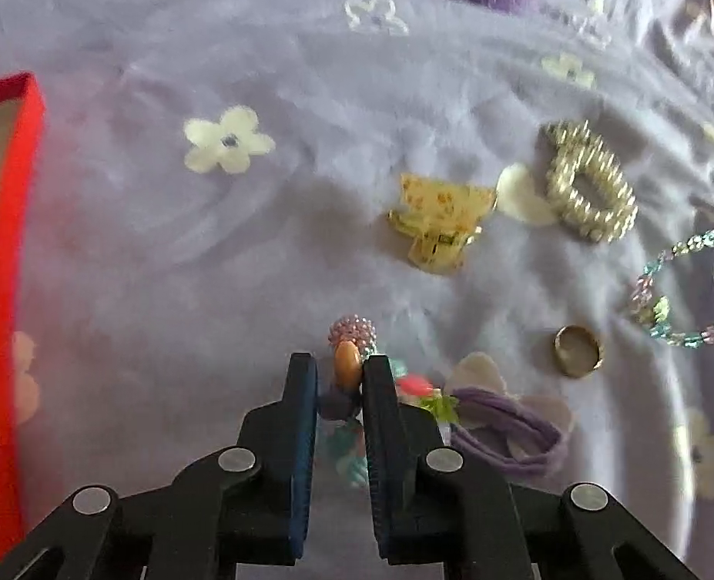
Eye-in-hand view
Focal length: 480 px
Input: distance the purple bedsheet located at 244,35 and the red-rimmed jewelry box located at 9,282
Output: 18.4 cm.
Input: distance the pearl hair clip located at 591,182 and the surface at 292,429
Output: 22.2 cm.
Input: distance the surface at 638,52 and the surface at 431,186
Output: 38.3 cm.
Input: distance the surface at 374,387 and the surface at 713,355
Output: 19.8 cm.
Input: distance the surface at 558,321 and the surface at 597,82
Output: 21.3 cm.
